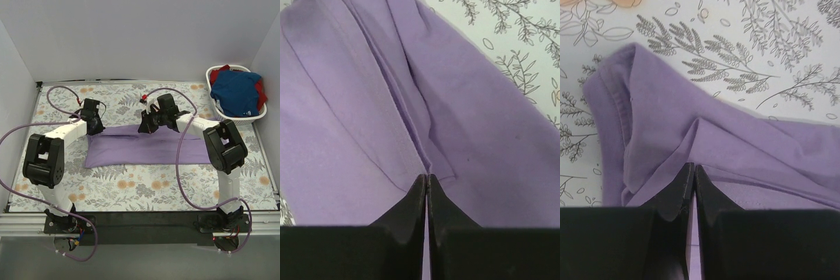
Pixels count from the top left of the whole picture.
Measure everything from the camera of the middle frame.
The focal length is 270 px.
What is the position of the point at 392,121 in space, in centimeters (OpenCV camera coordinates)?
(-2.1, -1.4, 20.8)

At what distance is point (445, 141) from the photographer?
0.196 metres

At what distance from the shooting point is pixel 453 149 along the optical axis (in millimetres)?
193

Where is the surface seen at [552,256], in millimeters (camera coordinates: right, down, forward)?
(16, 14, 31)

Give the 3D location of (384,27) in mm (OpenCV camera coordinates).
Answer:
(-28, -89, 215)

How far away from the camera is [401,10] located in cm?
21.4

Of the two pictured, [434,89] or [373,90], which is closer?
[434,89]

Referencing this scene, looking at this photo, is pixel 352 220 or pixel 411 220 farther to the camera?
pixel 352 220

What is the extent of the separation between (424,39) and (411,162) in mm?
92

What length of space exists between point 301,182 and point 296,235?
22.8 cm

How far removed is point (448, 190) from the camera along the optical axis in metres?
0.192

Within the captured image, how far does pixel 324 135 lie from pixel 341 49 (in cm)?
7.7

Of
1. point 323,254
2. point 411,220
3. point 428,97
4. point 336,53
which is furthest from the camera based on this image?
point 336,53

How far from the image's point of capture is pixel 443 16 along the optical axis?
0.703 ft

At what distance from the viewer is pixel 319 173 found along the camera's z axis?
236mm

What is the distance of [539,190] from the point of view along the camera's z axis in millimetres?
168

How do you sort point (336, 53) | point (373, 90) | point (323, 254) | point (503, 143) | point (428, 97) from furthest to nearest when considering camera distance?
point (336, 53) > point (373, 90) > point (428, 97) > point (503, 143) > point (323, 254)

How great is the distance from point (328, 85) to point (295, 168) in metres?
0.080

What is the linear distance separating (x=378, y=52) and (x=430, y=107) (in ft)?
0.207

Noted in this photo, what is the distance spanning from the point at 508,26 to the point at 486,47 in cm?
2.1

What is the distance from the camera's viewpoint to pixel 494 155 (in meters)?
0.182

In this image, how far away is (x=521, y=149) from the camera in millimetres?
175
